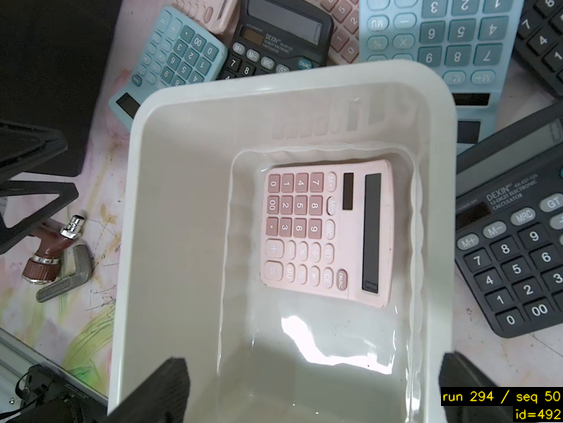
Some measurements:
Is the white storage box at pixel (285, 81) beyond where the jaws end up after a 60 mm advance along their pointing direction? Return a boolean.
True
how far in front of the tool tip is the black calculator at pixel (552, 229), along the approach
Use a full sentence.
Depth-wise, along the approach, the black calculator at pixel (552, 229) lies in front of the fingers by 132 mm.
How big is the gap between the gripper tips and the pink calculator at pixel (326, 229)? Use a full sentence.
The Euclidean distance from the gripper fingertips to the pink calculator at pixel (326, 229) is 191 mm.
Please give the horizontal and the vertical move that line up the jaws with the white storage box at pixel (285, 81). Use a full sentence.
To face the white storage box at pixel (285, 81) head-on, the hand should translate 17 mm left and 71 mm up.
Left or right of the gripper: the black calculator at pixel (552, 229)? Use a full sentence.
To reach the black calculator at pixel (552, 229), the hand has to go right.
